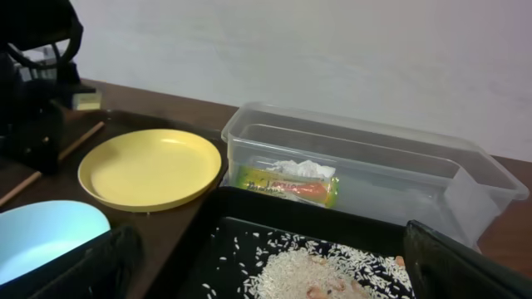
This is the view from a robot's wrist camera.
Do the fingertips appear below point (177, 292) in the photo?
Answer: No.
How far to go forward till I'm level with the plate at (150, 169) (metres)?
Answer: ~0.266 metres.
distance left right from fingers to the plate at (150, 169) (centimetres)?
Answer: 16.4 centimetres left.
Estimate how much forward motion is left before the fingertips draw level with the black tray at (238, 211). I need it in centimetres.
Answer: ~19.0 centimetres.
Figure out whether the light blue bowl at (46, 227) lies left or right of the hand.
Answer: Left.
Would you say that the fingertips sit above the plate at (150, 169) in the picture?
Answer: No.
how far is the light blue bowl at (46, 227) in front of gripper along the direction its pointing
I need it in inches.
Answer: ~5.1 inches.
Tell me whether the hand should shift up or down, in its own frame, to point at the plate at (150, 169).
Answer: Down.
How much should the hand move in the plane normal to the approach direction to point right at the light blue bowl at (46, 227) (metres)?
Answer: 0.211 metres left, then 0.107 metres down.
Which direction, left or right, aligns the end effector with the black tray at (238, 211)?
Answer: Left.
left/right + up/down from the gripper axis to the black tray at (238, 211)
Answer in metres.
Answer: 0.031 metres left, then 0.131 metres down.
